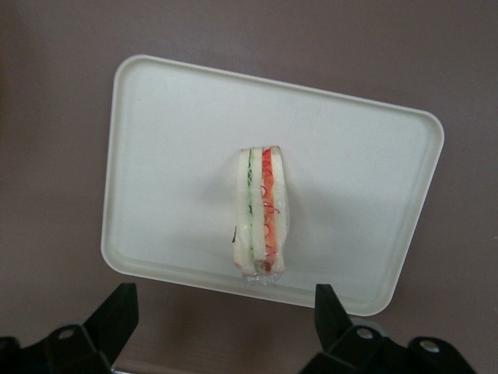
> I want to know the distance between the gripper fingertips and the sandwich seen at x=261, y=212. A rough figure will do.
Roughly 144 mm
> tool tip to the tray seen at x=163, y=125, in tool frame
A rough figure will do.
89 mm left, then 96 mm up, then 207 mm forward
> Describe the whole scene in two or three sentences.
A pale rectangular tray lies at a slight angle on a brown surface. A wrapped sandwich with green and red fillings sits on it. Two black gripper fingers reach in from the bottom edge of the photo.
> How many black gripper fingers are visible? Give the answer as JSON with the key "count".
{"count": 2}
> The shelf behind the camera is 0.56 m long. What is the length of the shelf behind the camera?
The shelf behind the camera is 0.56 m long.
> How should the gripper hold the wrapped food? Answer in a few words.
Gently, without squashing it.
